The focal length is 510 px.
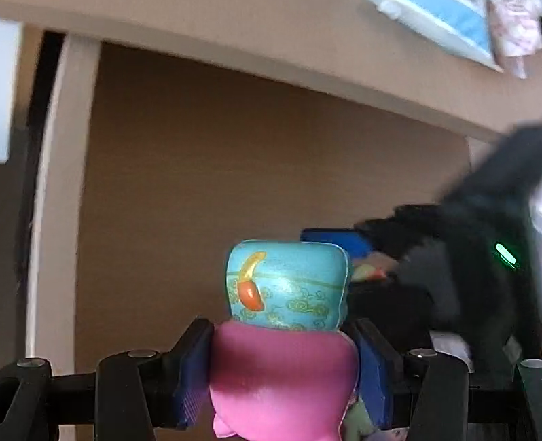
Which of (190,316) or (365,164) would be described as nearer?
(190,316)

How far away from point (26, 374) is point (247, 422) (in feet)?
0.189

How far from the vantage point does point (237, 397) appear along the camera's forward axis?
0.121 m

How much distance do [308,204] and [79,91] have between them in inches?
8.03

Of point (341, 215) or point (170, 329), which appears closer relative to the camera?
point (170, 329)

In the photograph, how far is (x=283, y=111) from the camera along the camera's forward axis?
0.390 m

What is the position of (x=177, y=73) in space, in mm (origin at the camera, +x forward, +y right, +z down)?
(353, -68, -106)

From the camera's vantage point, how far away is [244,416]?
12.1 cm

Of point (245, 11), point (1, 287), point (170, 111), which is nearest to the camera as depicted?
point (245, 11)

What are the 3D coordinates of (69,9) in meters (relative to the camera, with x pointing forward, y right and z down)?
(0.203, -0.092, -0.095)

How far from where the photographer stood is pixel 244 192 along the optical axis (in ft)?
1.149

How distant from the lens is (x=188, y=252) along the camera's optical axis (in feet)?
1.038

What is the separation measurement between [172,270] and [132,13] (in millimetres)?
155

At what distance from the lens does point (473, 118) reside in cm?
30.3

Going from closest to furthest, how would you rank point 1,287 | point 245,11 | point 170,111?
1. point 245,11
2. point 170,111
3. point 1,287

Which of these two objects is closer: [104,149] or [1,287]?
[104,149]

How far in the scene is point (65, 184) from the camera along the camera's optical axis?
0.646 ft

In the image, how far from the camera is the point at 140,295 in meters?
0.293

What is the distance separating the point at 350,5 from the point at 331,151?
0.421 ft

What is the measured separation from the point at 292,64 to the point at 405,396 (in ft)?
0.655

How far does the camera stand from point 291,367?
0.119m

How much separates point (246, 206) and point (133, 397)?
0.874ft

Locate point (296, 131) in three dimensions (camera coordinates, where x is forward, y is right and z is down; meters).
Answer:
(0.390, 0.020, -0.069)
